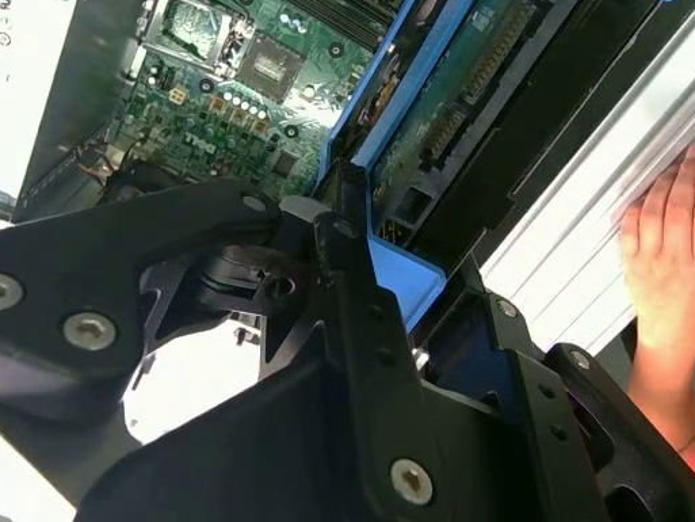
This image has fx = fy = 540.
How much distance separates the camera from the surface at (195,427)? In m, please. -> 0.066 meters.
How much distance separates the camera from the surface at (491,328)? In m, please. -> 0.114 meters.
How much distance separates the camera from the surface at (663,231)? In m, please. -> 0.473 meters.
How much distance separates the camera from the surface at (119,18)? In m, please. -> 0.334 meters.
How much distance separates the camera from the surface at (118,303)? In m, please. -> 0.073 meters.
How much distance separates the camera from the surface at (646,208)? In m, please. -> 0.476 meters.
